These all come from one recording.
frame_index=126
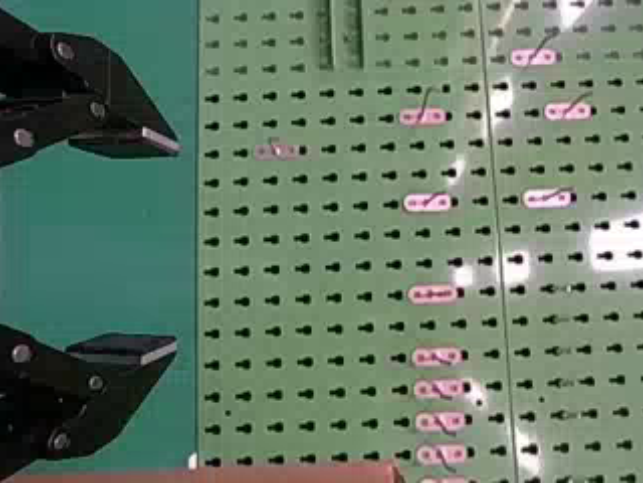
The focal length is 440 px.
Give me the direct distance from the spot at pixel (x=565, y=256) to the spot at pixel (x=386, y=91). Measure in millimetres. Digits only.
427
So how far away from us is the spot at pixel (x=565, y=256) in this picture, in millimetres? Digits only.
698
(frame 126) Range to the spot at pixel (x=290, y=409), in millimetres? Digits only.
710
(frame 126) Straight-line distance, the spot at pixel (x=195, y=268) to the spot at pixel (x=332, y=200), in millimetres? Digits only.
258
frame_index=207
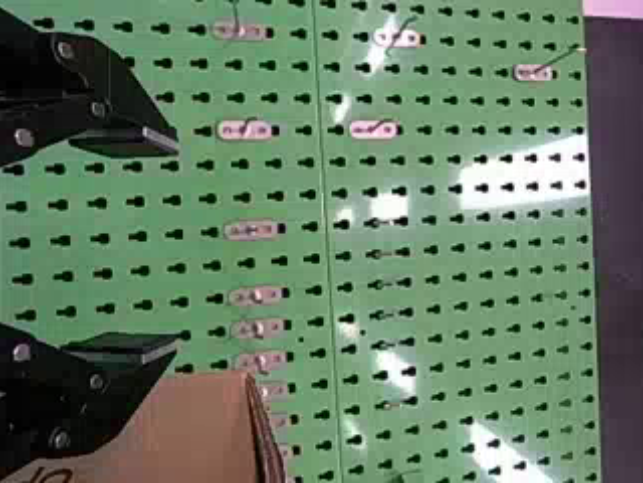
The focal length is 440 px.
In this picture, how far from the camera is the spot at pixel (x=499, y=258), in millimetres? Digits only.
754
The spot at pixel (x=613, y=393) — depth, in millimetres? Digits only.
959
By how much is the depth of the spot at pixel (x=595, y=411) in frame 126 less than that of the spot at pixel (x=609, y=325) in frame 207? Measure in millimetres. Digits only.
290
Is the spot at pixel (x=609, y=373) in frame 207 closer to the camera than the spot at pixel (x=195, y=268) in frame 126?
no
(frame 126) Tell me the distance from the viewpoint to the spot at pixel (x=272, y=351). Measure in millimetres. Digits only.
724
